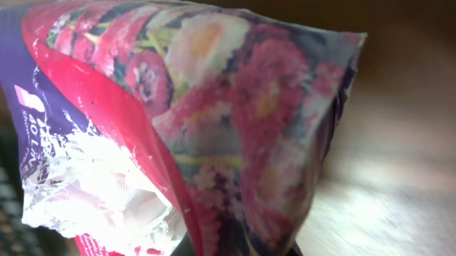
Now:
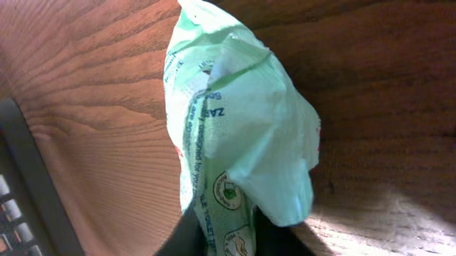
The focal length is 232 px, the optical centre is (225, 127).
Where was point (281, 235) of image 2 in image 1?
on the gripper
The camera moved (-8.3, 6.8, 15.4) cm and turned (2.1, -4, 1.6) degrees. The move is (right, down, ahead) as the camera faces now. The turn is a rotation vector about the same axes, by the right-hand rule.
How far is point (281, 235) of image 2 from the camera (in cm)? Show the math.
Same point in image 1: it moves with the camera, so can't triangulate
Estimated depth ≈ 6.1 cm
